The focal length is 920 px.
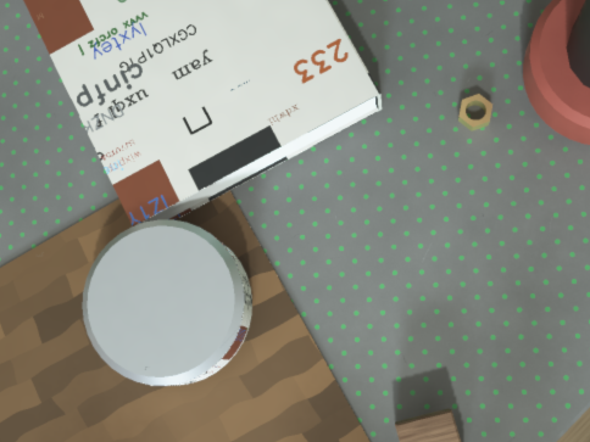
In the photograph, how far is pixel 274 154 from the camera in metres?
0.489

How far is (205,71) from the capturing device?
487mm

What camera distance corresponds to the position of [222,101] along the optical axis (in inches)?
19.02

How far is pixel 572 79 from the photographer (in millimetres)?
460

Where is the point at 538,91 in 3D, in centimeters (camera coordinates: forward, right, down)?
(46.9, 12.2, -6.5)

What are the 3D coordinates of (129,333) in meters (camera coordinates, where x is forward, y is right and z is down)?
(0.461, -0.084, 0.057)

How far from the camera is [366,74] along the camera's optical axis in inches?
18.76

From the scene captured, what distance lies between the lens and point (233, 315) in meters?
0.457

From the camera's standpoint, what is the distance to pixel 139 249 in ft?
1.535

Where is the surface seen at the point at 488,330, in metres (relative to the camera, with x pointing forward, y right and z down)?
(0.478, 0.099, 0.057)

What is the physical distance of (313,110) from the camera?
47.7cm

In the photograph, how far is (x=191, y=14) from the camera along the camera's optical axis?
1.619ft
